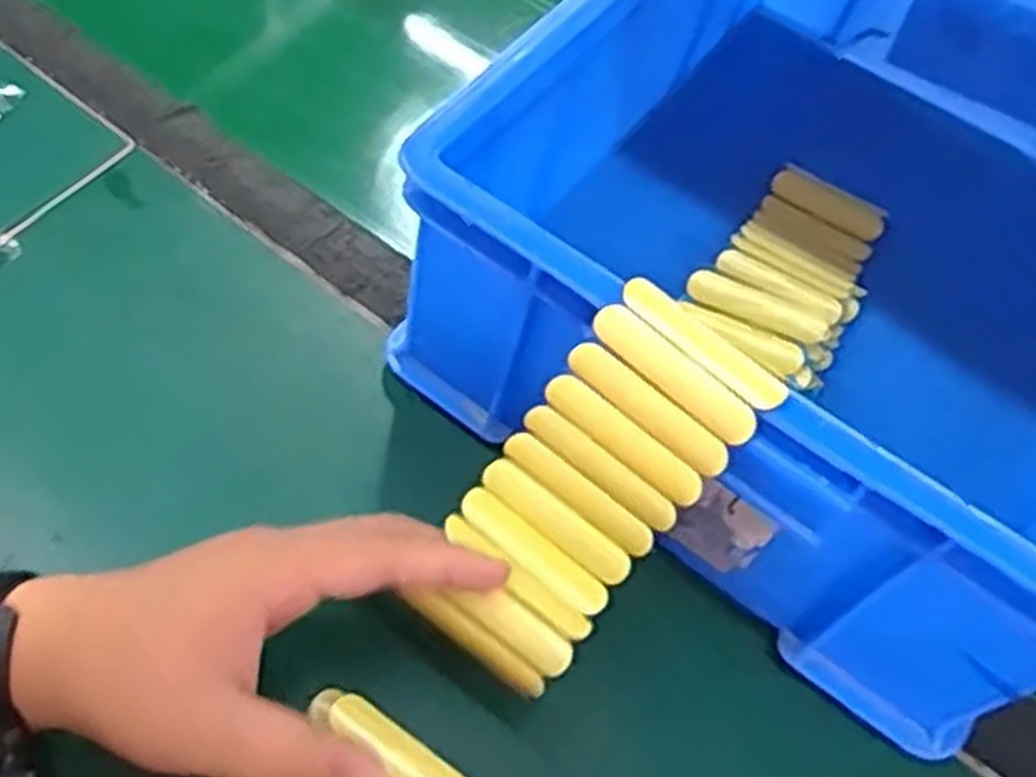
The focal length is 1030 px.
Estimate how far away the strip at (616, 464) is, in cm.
45.1
